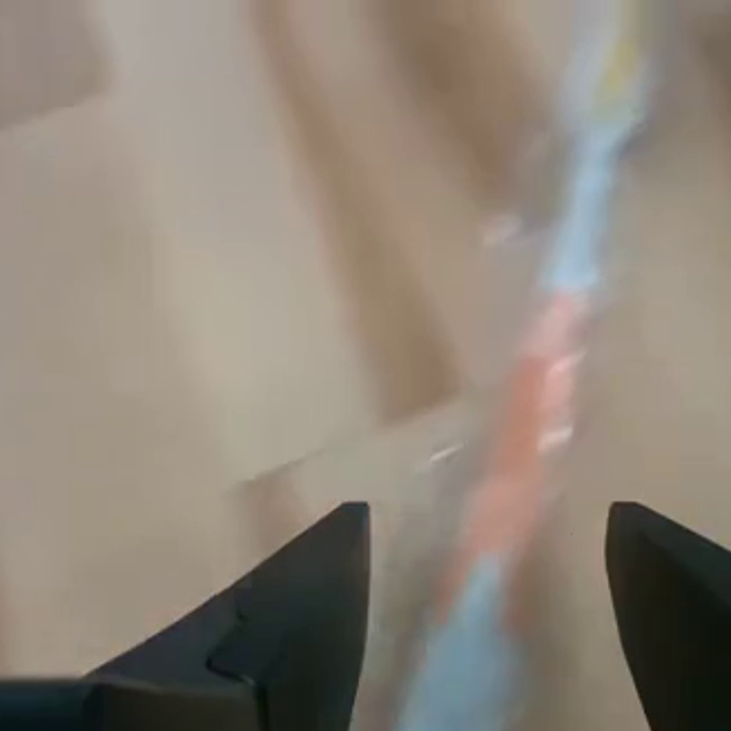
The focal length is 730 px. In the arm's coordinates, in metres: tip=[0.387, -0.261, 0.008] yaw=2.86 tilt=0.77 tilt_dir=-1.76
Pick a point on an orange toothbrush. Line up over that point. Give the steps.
Orange toothbrush: pixel (524, 422)
Spot straight below the gripper: (502, 553)
Error right in the image ≈ 0.006 m
Error up in the image ≈ 0.024 m
Image right, in the arm's axes = (cos(yaw), sin(yaw)) = (cos(2.86), sin(2.86)) = (-0.961, 0.278)
Image up, in the arm's axes = (-sin(yaw), cos(yaw)) = (-0.278, -0.961)
Move = error right × image right + error up × image up = 0.006 × (-0.961, 0.278) + 0.024 × (-0.278, -0.961) = (-0.012, -0.021) m
Goal = tip + move = (0.387, -0.261) + (-0.012, -0.021) = (0.375, -0.282) m
Length of the move = √((-0.012)² + (-0.021)²) = 0.024 m
Lined up to begin with (within 0.02 m)? 0.024 ≥ 0.02, so no
